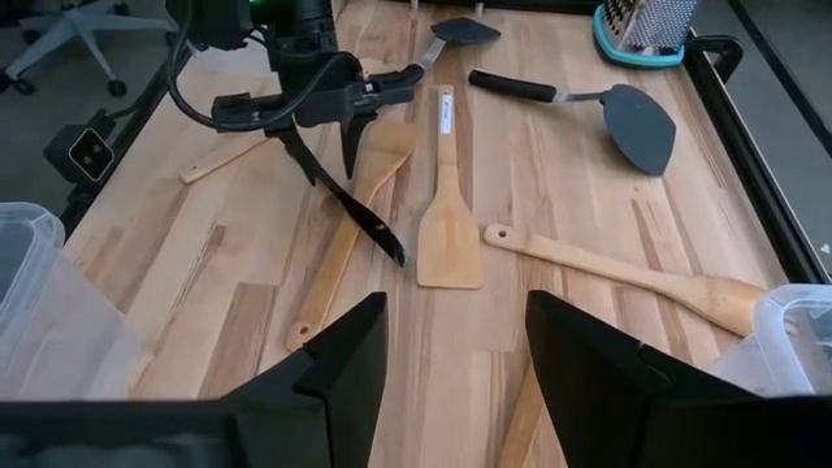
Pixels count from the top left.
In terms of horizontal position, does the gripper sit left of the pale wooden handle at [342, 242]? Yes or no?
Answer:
no
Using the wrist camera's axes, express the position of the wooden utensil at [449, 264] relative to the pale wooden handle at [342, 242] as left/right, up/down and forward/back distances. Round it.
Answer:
right 11 cm, down 2 cm and back 1 cm
